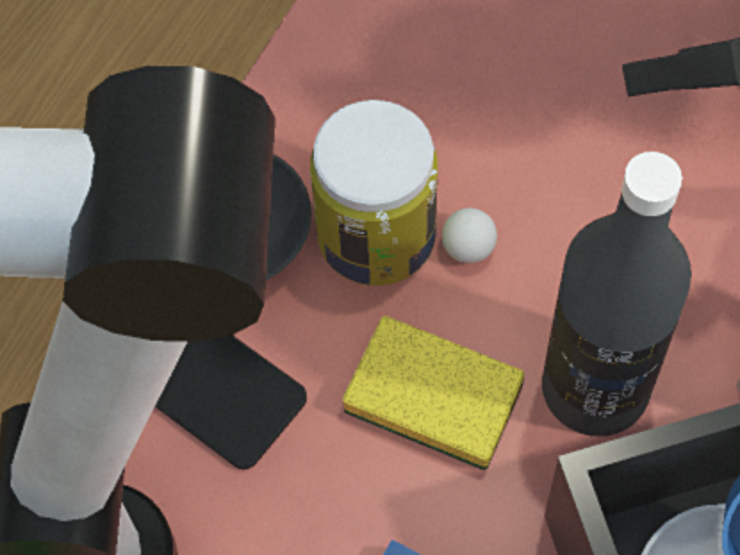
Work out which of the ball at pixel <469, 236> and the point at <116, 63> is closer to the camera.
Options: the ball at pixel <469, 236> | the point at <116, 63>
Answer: the ball at pixel <469, 236>
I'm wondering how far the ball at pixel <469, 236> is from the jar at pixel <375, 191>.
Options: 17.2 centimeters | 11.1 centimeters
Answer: 11.1 centimeters
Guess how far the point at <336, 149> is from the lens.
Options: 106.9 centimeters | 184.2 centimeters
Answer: 106.9 centimeters
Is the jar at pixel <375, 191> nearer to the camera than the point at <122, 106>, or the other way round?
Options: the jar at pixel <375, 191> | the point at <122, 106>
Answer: the point at <122, 106>
